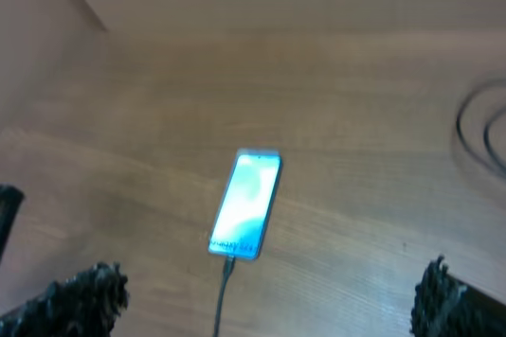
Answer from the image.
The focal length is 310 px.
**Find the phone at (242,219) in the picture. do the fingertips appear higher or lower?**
lower

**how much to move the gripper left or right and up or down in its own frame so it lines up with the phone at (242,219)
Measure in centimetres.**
4.4 centimetres to the left and 17.3 centimetres down

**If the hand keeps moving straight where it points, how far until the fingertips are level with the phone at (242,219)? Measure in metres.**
approximately 0.292 metres

